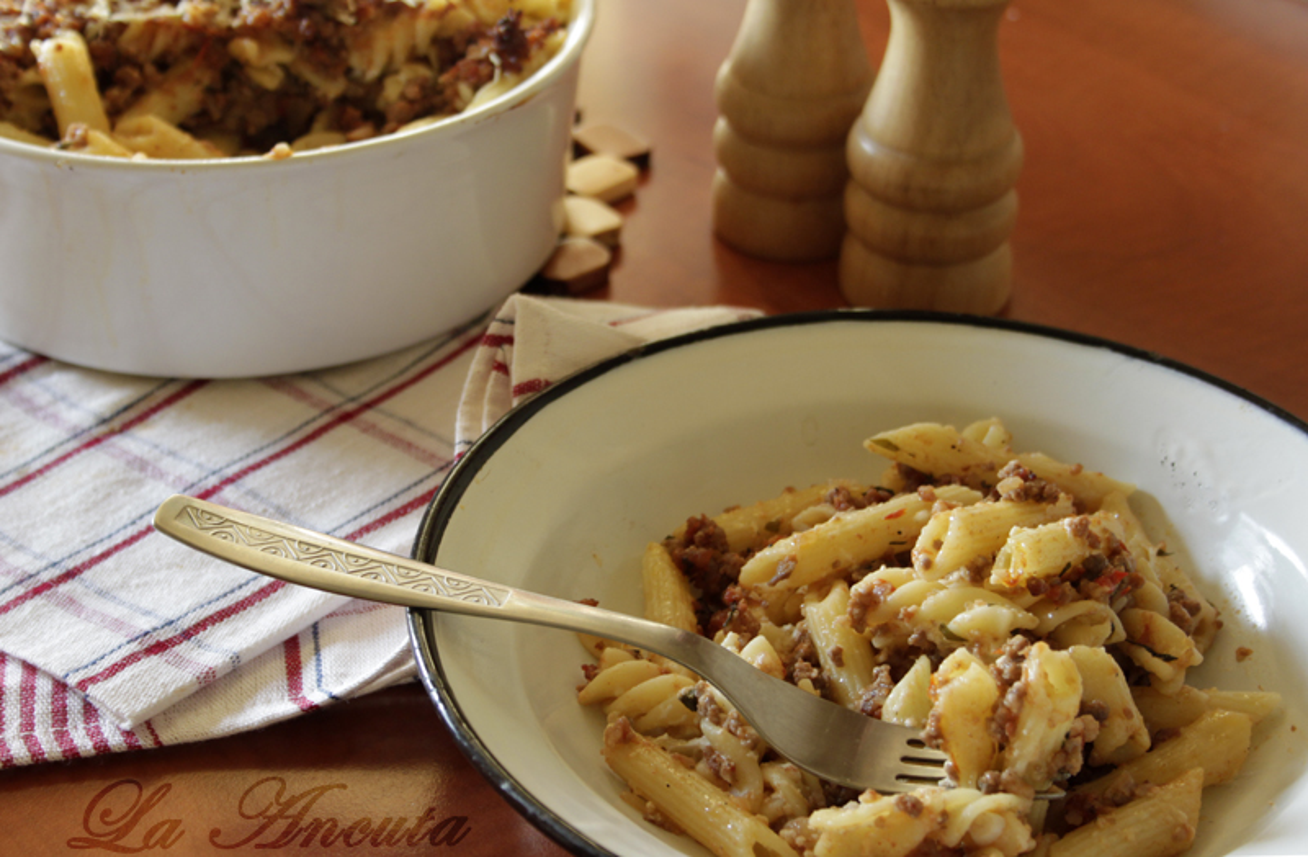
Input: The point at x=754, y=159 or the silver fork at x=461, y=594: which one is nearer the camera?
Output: silver fork at x=461, y=594
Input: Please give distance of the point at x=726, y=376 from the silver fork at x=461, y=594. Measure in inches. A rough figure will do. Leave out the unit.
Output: 4
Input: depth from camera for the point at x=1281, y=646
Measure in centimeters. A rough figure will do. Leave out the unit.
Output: 39
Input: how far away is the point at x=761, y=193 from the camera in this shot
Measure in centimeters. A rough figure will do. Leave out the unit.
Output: 54
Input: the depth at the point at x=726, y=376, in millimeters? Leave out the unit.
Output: 447
